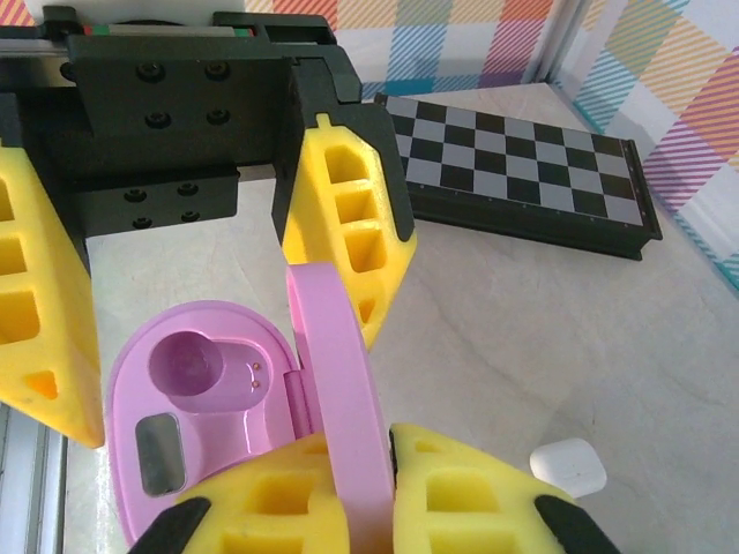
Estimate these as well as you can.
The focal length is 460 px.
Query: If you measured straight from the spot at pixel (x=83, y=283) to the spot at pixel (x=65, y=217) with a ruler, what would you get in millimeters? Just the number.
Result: 18
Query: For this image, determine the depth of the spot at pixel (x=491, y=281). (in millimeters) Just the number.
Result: 504
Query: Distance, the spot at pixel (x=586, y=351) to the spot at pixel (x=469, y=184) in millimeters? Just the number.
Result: 223
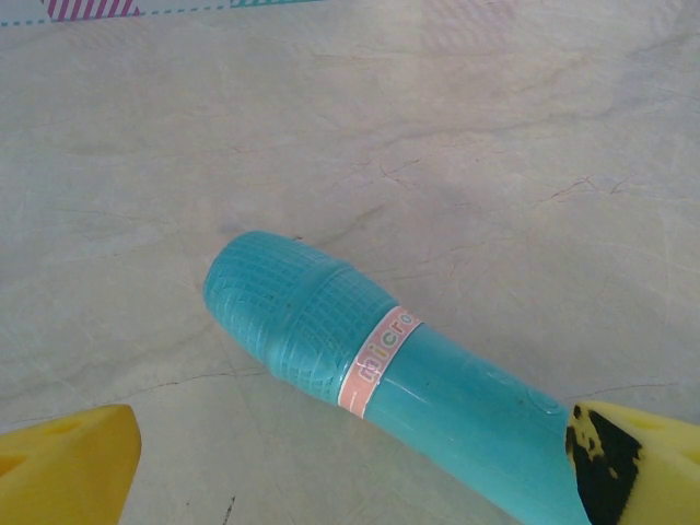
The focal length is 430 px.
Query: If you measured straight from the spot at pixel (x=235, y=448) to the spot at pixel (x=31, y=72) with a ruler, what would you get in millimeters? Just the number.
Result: 340
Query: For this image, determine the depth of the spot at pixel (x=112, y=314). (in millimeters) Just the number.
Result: 184
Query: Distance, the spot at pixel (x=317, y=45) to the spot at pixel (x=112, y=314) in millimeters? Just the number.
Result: 236
